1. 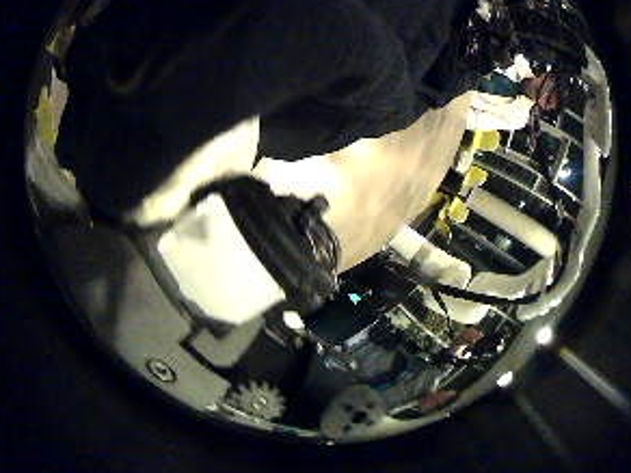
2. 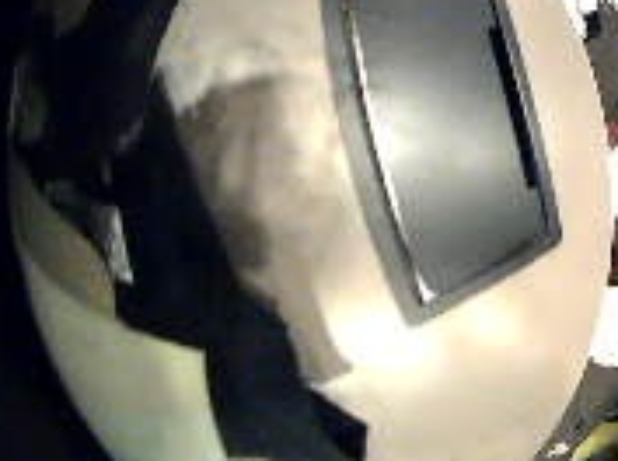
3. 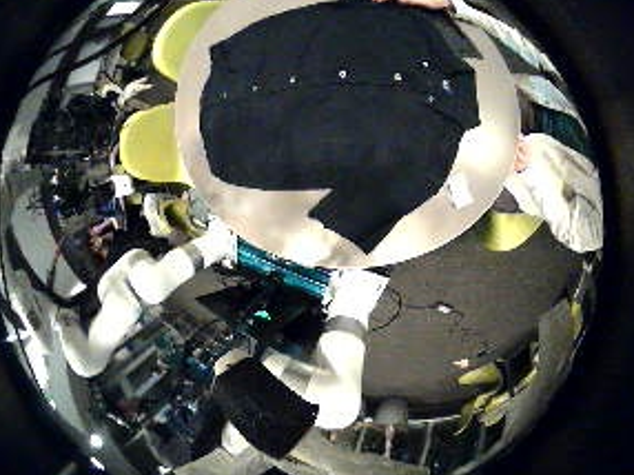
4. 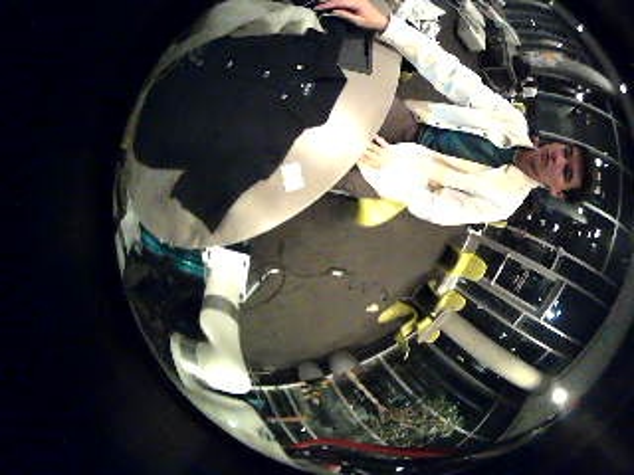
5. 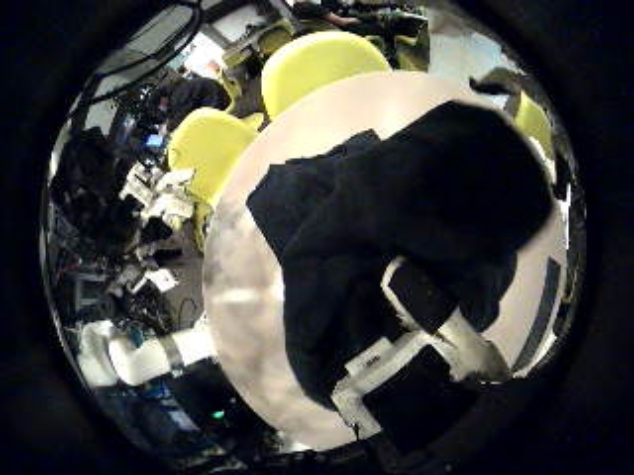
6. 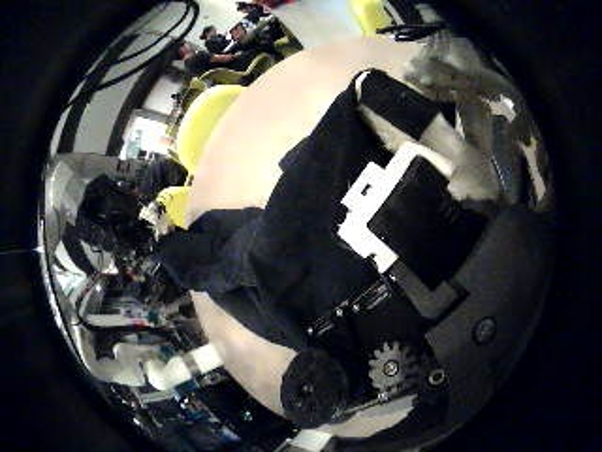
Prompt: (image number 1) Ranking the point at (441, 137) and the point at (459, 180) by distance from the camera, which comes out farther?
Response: the point at (459, 180)

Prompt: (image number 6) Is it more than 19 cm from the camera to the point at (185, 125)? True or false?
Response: true

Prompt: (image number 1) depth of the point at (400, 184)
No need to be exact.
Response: 29 cm

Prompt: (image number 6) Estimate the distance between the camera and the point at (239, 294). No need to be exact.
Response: 18 cm

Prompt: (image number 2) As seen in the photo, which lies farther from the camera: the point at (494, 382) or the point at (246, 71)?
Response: the point at (494, 382)

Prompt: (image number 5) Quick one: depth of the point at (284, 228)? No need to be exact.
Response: 19 cm

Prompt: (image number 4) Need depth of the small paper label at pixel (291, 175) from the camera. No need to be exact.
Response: 27 cm

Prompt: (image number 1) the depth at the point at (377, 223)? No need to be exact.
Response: 34 cm

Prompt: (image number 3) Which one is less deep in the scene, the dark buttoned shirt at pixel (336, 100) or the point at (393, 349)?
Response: the dark buttoned shirt at pixel (336, 100)

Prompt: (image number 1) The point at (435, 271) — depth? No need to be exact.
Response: 47 cm

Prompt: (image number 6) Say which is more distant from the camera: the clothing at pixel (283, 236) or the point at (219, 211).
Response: the point at (219, 211)

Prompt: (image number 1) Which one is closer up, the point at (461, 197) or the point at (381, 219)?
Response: the point at (381, 219)

